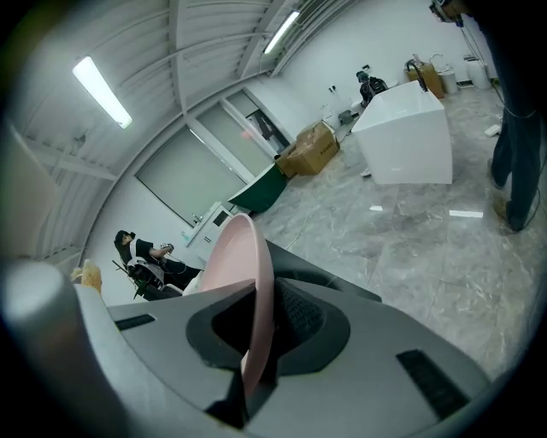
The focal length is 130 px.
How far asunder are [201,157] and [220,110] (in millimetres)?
1354

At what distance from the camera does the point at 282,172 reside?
105.55 inches

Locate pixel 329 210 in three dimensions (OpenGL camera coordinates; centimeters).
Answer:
(60.3, 6.7, -133.1)

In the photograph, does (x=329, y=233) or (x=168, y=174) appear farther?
(x=168, y=174)

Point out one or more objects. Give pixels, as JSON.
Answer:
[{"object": "plate", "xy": [264, 295]}]

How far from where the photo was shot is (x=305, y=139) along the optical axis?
2.027m

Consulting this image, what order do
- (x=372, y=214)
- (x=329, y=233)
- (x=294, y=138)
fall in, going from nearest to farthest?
(x=372, y=214) → (x=329, y=233) → (x=294, y=138)

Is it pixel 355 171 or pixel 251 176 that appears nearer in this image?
pixel 355 171

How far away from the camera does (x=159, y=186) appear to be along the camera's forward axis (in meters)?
2.138

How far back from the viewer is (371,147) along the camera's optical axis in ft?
2.804

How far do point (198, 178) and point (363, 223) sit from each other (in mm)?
2961

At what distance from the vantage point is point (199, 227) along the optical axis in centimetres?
204.4

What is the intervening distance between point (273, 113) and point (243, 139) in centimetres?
115.6

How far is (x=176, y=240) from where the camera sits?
2.300 metres

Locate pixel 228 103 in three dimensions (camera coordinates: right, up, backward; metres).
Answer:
(-1.092, 2.751, -2.455)

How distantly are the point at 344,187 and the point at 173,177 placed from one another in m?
3.093

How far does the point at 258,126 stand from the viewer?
3112mm

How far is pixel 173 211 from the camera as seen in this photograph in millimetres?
2300
